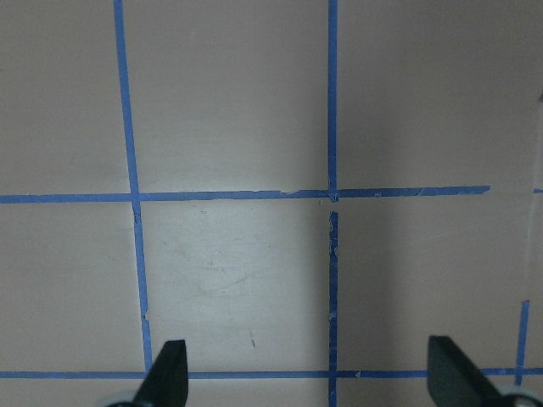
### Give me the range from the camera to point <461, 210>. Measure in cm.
About 47.5 cm

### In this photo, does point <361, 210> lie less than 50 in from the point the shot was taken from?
Yep

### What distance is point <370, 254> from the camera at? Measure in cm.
About 48.8 cm

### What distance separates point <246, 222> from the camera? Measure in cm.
About 48.4 cm

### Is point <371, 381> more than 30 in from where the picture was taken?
Nope

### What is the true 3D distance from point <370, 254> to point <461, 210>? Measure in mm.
About 121 mm

